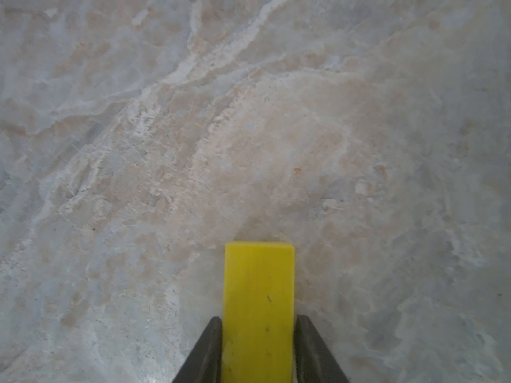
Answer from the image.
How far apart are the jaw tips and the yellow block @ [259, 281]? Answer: 0.9 inches
